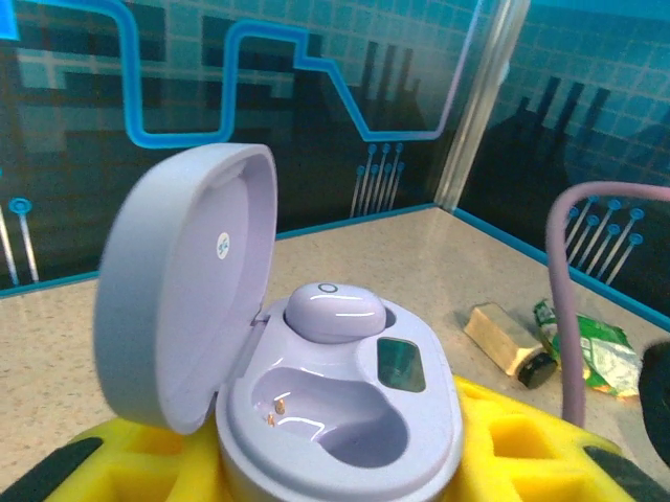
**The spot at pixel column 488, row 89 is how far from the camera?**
about 0.81 m

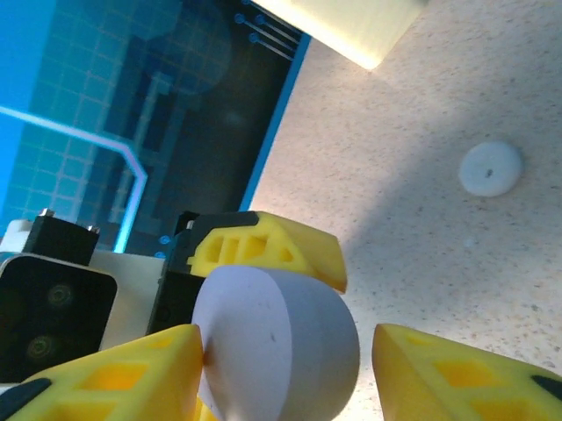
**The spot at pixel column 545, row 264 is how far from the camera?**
about 0.25 m

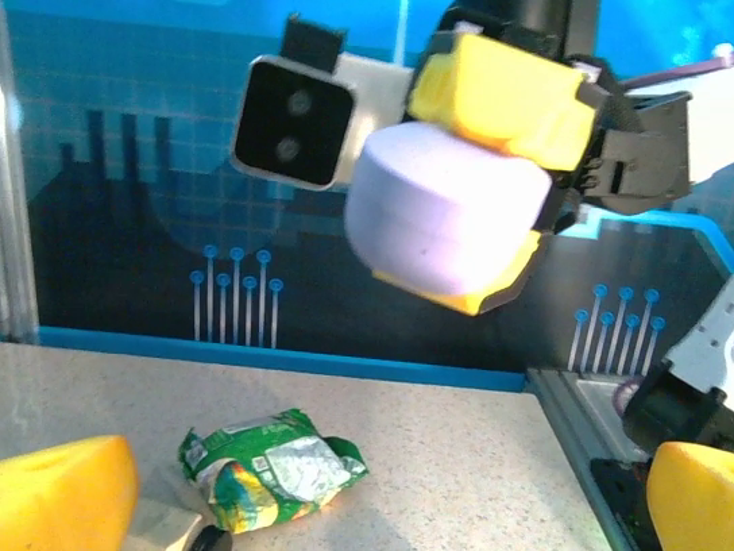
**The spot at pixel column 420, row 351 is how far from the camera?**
about 0.75 m

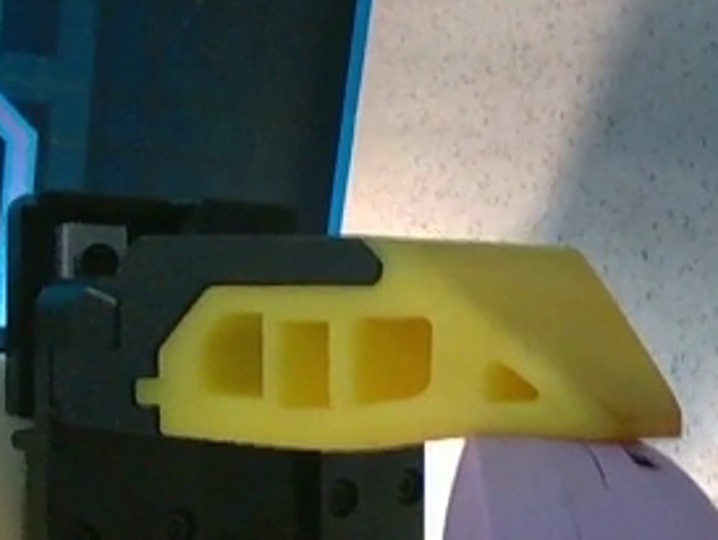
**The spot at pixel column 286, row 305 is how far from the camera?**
about 0.13 m

